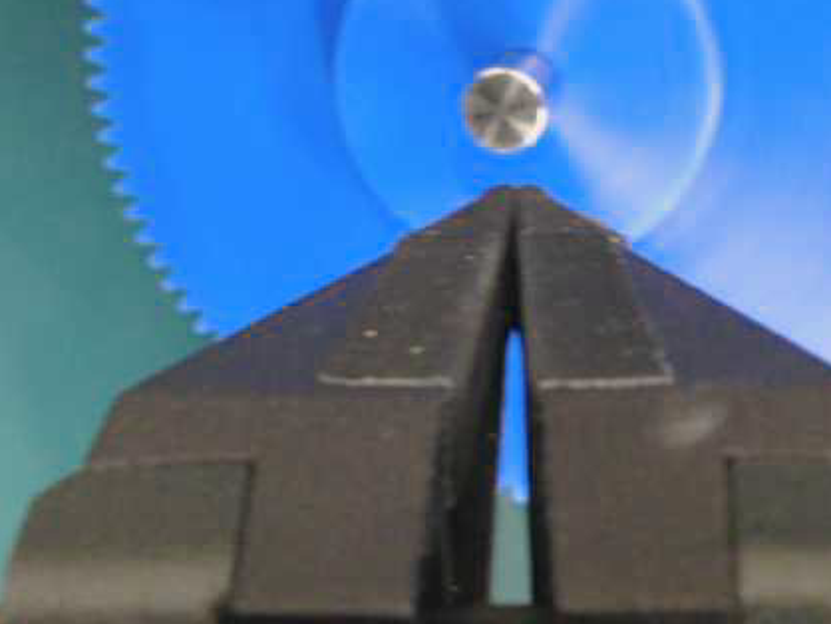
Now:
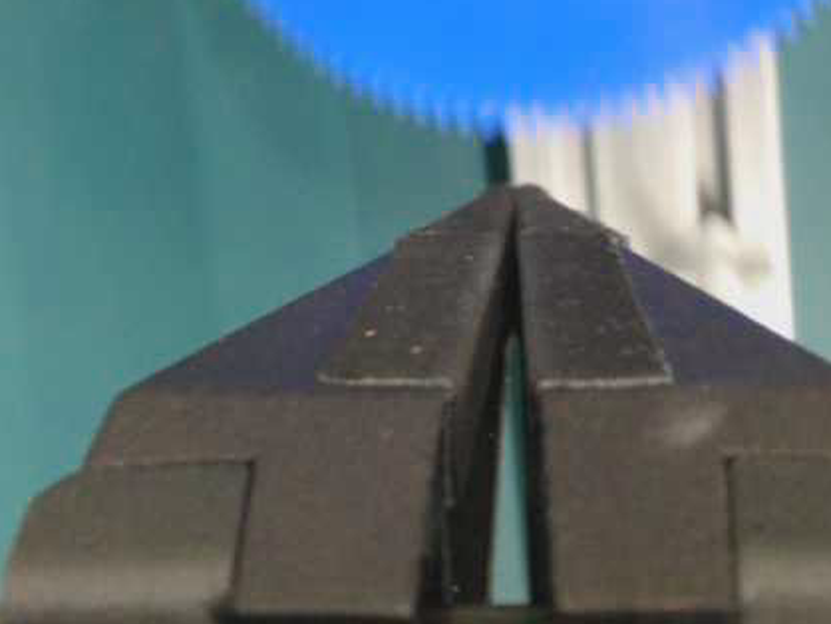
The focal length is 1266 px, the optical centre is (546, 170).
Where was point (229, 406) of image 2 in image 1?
on the gripper
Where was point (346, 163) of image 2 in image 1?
hidden
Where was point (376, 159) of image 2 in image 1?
hidden
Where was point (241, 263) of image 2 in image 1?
hidden
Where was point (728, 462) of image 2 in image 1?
on the gripper
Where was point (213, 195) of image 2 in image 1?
hidden
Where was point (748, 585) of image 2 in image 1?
on the gripper
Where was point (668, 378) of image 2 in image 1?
on the gripper
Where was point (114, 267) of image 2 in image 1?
hidden
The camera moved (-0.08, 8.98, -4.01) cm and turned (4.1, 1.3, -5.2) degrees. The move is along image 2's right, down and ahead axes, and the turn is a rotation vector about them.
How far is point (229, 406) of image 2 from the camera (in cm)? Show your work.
Same point in image 1: it moves with the camera, so can't triangulate
Depth by eye ≈ 9.3 cm
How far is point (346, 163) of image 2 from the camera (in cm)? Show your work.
Same point in image 1: hidden, so can't triangulate
Depth by eye ≈ 30.7 cm
